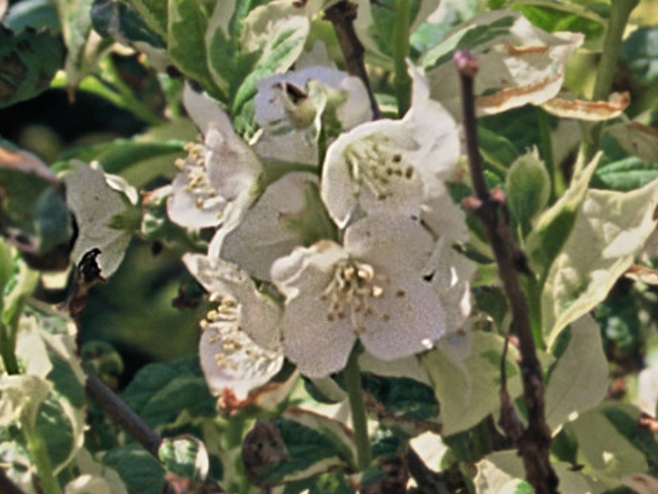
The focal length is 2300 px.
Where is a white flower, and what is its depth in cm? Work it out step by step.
Pixel: (368, 294)
Edge pixels: (284, 321), (467, 264)
Span in the image = √((467 - 284)² + (321 - 264)²) = 192 px
True span ≈ 3.0 cm
Depth = focal length · true span / span in the image = 2300 · 3.0 / 192 = 35.9 cm
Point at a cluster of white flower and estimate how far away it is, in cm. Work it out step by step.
Pixel: (323, 230)
Edge pixels: (247, 400), (361, 86)
Span in the image = √((361 - 247)² + (400 - 86)²) = 334 px
True span ≈ 5.3 cm
Depth = focal length · true span / span in the image = 2300 · 5.3 / 334 = 36.5 cm
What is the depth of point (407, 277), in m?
0.366
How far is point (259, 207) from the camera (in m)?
0.364
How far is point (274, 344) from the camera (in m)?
0.375
